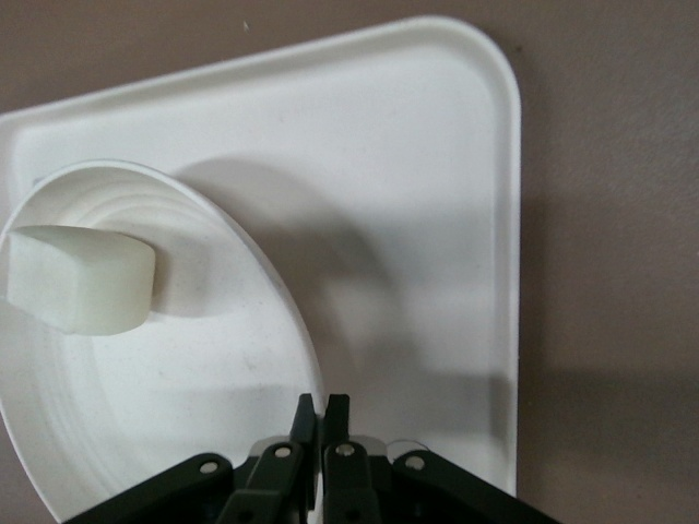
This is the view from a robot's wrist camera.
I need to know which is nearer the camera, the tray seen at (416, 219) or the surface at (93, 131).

the tray seen at (416, 219)

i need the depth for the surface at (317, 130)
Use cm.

17.4 centimeters

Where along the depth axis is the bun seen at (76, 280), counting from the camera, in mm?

167 millimeters

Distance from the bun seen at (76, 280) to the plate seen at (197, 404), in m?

0.082 meters

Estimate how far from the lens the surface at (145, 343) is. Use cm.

21.7 centimeters

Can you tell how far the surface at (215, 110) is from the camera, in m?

0.195 meters

